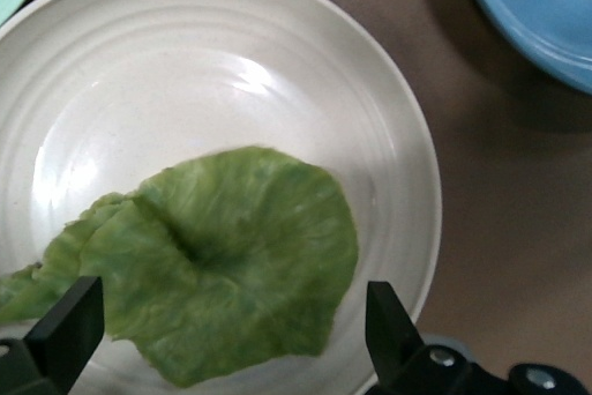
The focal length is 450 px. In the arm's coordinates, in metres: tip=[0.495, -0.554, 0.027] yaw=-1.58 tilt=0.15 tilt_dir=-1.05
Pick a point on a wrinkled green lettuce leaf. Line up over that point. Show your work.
Wrinkled green lettuce leaf: pixel (225, 261)
Going straight down, the gripper lands at: (233, 289)
Offset right in the image ≈ -0.003 m
Offset up in the image ≈ 0.011 m
Image right, in the arm's axes = (cos(yaw), sin(yaw)) = (cos(-1.58), sin(-1.58)) = (-0.009, -1.000)
Image up, in the arm's axes = (-sin(yaw), cos(yaw)) = (1.000, -0.009)
Move = offset right × image right + offset up × image up = -0.003 × (-0.009, -1.000) + 0.011 × (1.000, -0.009) = (0.011, 0.003) m
Target = tip + move = (0.495, -0.554) + (0.011, 0.003) = (0.506, -0.551) m
Length of the move = √(0.011² + 0.003²) = 0.011 m
Lined up to begin with (within 0.02 m)? 0.011 < 0.02, so yes
